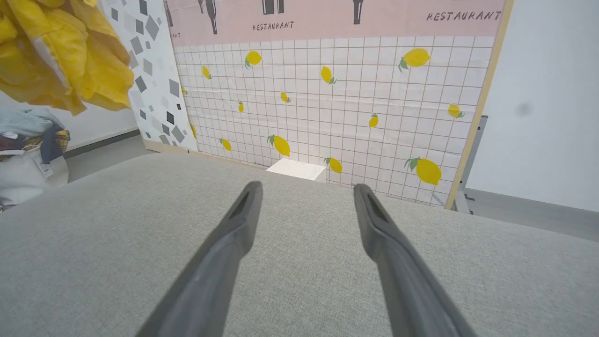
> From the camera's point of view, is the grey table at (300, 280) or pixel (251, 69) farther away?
Pixel (251, 69).
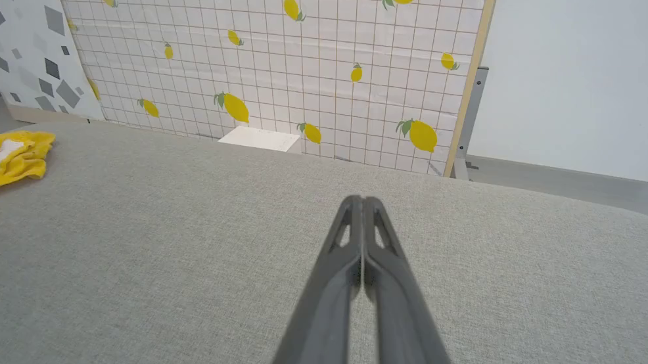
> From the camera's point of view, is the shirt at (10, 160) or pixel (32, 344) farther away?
The shirt at (10, 160).
